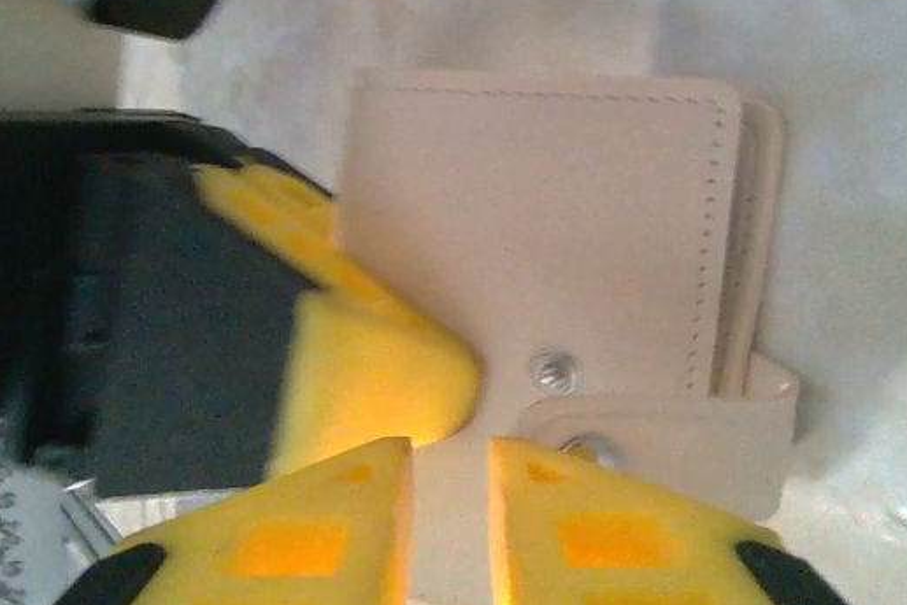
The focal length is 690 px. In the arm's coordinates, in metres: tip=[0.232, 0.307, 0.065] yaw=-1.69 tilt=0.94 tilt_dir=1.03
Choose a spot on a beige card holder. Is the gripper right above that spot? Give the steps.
Beige card holder: pixel (572, 216)
Where the gripper would land: (596, 413)
Error right in the picture ≈ -0.009 m
Error up in the picture ≈ 0.031 m
Picture right, in the arm's axes = (cos(yaw), sin(yaw)) = (cos(-1.69), sin(-1.69)) = (-0.119, -0.993)
Picture up, in the arm's axes = (-sin(yaw), cos(yaw)) = (0.993, -0.119)
Move = error right × picture right + error up × picture up = -0.009 × (-0.119, -0.993) + 0.031 × (0.993, -0.119) = (0.032, 0.005) m
New position = tip + move = (0.232, 0.307) + (0.032, 0.005) = (0.264, 0.312) m
Distance to move = √(0.032² + 0.005²) = 0.032 m
Lined up (within 0.02 m)? 0.032 ≥ 0.02, so no
